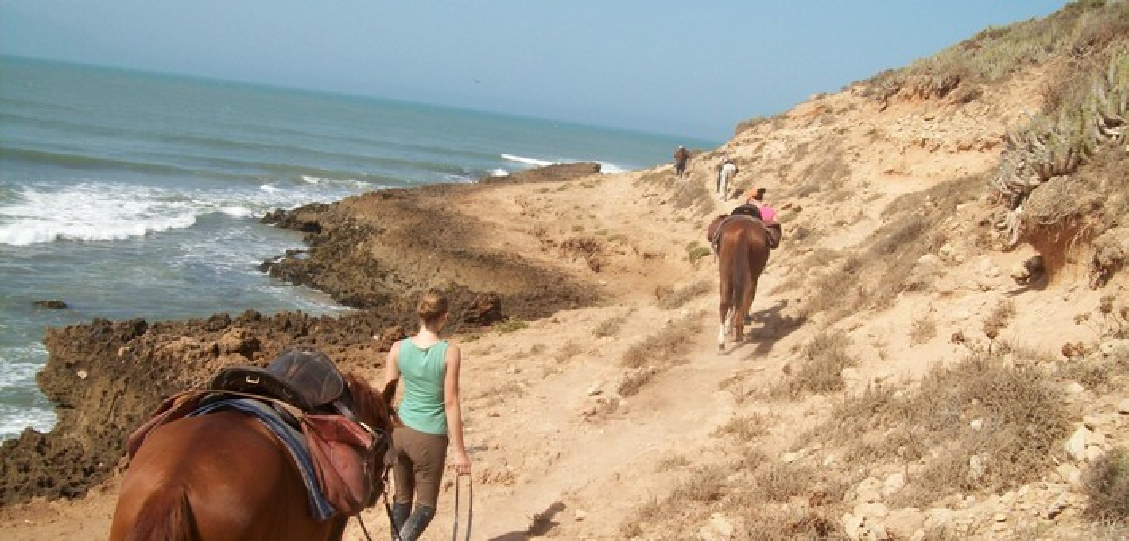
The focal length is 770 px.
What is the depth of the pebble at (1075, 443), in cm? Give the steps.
Edges: (1081, 425), (1073, 460)
Physical span ≈ 20.1 cm
Apparent span = √((1081 − 1073)² + (460 − 425)²) = 36 px
Depth = focal length × physical span ÷ apparent span = 770 × 20.1 ÷ 36 = 429.9 cm
